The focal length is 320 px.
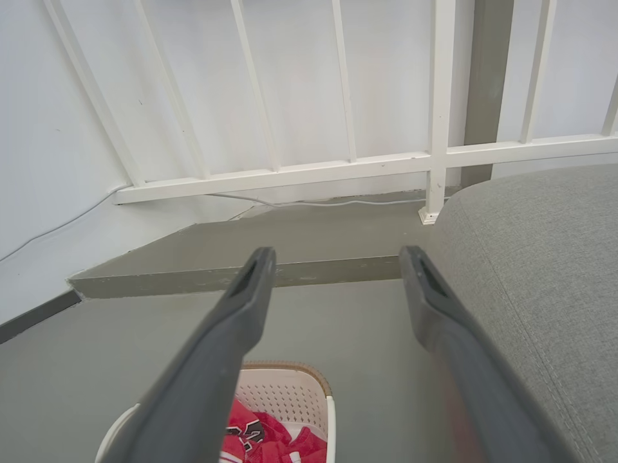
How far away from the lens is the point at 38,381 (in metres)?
0.71

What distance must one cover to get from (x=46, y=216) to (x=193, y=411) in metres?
0.99

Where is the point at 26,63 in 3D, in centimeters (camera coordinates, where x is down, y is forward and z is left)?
(-37.2, 68.9, 62.3)

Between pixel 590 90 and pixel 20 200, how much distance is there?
1498 mm

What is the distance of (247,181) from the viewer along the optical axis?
32.56 inches

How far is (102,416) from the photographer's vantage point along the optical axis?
61.1 centimetres

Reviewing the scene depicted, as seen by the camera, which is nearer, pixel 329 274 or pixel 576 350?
pixel 576 350

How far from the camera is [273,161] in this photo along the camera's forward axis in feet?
2.60

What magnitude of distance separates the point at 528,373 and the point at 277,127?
930mm

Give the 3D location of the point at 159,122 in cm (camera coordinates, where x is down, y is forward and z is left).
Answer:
(-30.7, 89.8, 41.8)

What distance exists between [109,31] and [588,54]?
1.21 meters

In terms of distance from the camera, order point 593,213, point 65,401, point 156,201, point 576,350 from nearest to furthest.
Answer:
1. point 576,350
2. point 593,213
3. point 65,401
4. point 156,201

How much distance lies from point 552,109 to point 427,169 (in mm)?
441

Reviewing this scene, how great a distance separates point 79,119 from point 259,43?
50.3 cm

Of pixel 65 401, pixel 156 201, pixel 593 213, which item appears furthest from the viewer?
pixel 156 201

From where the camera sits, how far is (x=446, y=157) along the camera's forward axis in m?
0.74

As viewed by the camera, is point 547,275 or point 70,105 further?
point 70,105

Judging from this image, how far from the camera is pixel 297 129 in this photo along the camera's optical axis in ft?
3.28

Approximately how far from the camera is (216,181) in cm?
83.9

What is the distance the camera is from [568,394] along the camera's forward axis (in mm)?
199

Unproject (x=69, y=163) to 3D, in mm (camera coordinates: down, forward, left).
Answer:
(-171, 803, 600)

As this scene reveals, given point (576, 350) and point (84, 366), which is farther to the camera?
point (84, 366)

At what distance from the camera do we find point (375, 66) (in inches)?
34.46
